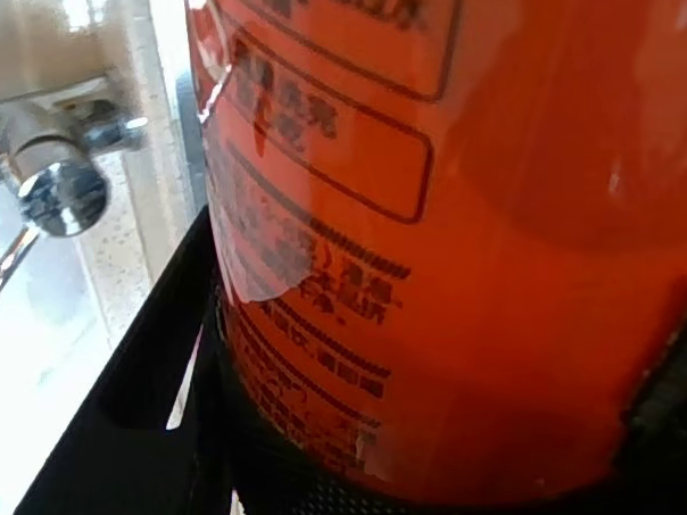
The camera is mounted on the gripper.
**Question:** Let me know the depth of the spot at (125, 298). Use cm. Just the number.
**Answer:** 58.5

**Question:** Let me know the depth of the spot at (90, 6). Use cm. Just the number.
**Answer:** 43.6

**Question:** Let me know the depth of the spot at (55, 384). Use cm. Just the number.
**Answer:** 61.2

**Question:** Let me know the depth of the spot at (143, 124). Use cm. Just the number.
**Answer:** 41.4

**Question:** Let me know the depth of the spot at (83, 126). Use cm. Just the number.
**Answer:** 41.7

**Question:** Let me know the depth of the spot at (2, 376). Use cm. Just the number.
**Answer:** 58.2

